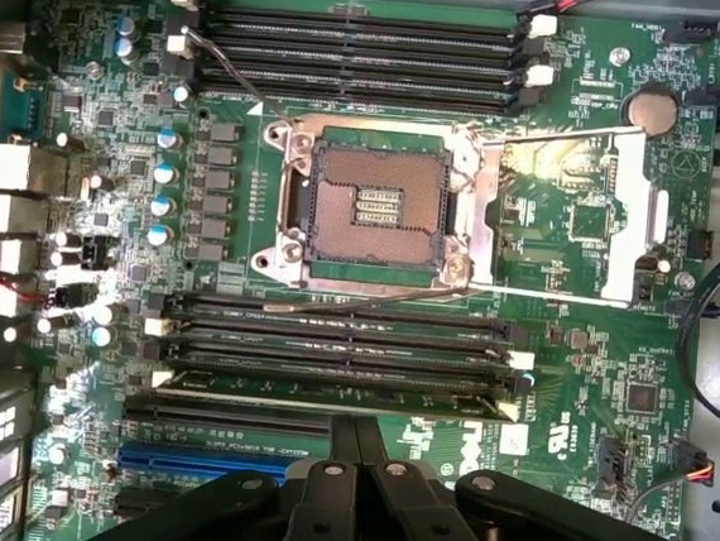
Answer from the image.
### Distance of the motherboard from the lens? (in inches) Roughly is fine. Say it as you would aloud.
eight inches

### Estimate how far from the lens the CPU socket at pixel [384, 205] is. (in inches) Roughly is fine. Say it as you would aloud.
eight inches

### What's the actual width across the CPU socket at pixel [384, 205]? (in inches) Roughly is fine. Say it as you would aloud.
three inches

